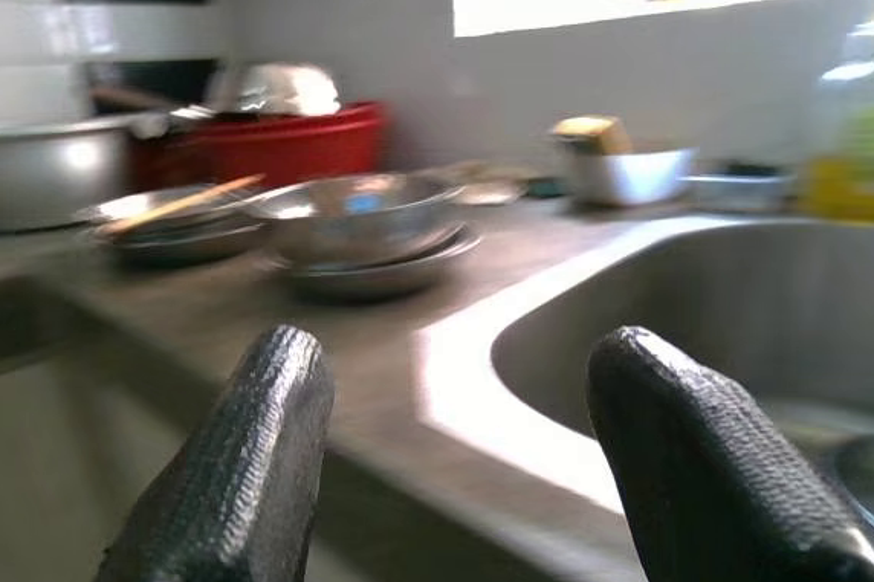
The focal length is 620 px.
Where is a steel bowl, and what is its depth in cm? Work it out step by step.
Pixel: (384, 217)
Edge pixels: (269, 230), (453, 210)
Size in pixels = sqrt((453 - 269)**2 + (230 - 210)**2) = 185 px
Actual size ~ 12.4 cm
Distance = focal length * actual size / size in pixels = 620 * 12.4 / 185 = 41.6 cm
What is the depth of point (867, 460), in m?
0.496
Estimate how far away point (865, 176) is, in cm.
51.7
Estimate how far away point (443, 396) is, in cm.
29.4
